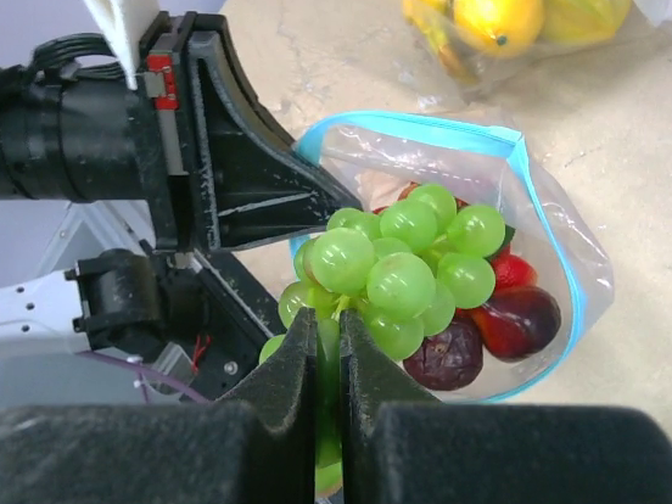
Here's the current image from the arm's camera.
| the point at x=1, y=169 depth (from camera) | 19.5cm. |
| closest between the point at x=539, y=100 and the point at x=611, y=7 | The point at x=611, y=7. |
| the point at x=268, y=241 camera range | 24.8cm. |
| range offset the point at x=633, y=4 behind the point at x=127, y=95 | 15.8cm. |
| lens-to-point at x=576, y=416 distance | 3.4cm. |
